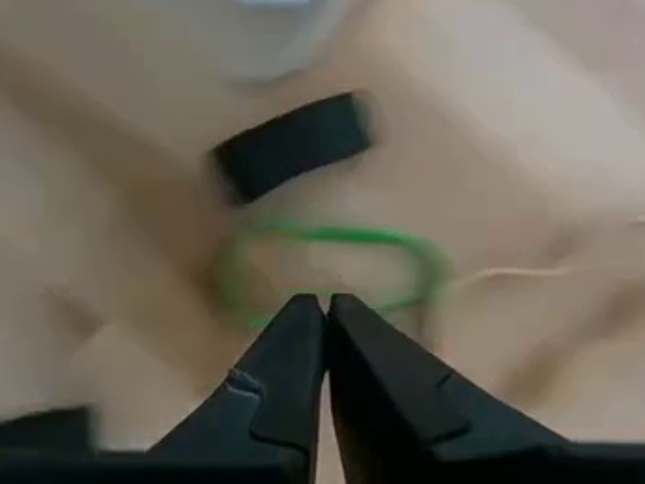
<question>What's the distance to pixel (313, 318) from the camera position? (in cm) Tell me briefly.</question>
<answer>Pixel (313, 318) has a depth from the camera of 9.3cm.</answer>
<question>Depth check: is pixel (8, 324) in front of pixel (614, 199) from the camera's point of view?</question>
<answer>Yes</answer>
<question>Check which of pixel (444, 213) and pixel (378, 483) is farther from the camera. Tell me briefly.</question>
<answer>Between pixel (444, 213) and pixel (378, 483), the more distant from the lens is pixel (444, 213).</answer>
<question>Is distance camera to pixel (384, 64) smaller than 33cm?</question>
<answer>Yes</answer>
